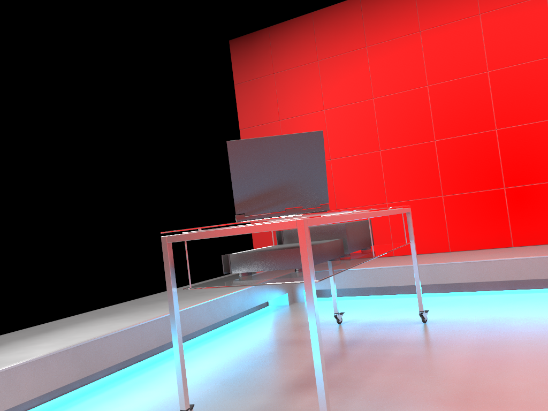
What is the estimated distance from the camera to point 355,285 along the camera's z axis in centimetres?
377

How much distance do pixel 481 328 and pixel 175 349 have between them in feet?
5.50

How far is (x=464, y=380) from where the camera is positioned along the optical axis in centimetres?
179

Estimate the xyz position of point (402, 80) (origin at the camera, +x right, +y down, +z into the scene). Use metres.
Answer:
(1.18, -1.15, 4.36)

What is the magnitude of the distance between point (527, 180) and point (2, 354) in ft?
12.6

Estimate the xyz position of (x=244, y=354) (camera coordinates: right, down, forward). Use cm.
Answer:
(-16, 80, 254)

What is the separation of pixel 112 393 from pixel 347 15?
391 centimetres

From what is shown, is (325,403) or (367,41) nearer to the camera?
(325,403)

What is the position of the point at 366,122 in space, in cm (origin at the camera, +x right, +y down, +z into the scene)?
(88, -79, 452)

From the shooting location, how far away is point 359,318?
309 centimetres

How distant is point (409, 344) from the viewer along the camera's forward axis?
2.35 m

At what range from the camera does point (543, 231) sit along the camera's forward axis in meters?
3.86

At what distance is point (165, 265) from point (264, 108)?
11.8 ft

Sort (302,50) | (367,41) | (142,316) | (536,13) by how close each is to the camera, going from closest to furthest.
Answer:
1. (142,316)
2. (536,13)
3. (367,41)
4. (302,50)

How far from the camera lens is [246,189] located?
1.68m

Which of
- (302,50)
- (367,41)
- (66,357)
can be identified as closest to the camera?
(66,357)

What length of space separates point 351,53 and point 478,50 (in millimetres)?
1135

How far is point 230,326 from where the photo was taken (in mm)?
3353

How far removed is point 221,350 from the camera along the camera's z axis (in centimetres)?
270

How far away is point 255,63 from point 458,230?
267 cm

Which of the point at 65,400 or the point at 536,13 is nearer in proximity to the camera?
the point at 65,400

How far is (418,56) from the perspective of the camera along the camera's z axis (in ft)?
14.1

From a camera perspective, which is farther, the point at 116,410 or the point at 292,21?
the point at 292,21
